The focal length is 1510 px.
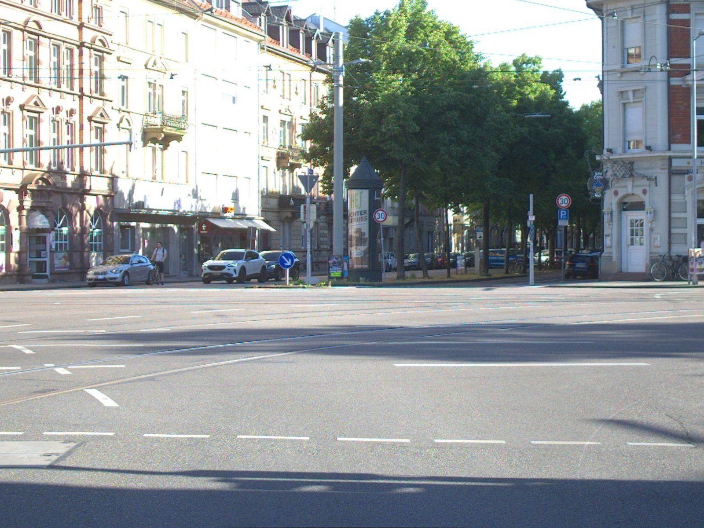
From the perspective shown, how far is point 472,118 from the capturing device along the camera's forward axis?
6919cm

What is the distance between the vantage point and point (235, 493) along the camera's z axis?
8.71 m

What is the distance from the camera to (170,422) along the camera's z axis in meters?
11.7

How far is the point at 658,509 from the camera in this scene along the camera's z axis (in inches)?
334

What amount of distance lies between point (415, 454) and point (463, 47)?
193 ft

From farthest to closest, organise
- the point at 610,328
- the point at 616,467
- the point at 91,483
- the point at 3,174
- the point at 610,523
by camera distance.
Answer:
the point at 3,174, the point at 610,328, the point at 616,467, the point at 91,483, the point at 610,523

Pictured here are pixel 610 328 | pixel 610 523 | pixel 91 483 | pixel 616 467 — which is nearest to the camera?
pixel 610 523

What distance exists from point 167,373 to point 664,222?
146ft

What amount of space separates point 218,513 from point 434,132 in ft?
207

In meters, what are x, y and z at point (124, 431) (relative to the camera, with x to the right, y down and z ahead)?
(-1.67, 1.22, 11.07)

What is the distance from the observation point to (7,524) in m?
7.70

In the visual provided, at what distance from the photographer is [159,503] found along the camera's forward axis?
27.2 ft

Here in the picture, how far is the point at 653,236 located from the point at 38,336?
40.8m

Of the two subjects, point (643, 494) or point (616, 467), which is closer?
point (643, 494)

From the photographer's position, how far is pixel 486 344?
2000cm

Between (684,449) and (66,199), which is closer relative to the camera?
(684,449)

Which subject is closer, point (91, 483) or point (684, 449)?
point (91, 483)

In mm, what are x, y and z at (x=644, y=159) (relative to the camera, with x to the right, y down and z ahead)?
(11403, -4043, 58804)

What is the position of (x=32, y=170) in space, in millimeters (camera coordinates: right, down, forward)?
(-14323, -4169, 67466)

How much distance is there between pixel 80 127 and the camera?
237ft

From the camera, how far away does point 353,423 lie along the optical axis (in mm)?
11866

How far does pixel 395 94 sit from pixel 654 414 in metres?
53.9

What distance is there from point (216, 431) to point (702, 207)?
48765 mm
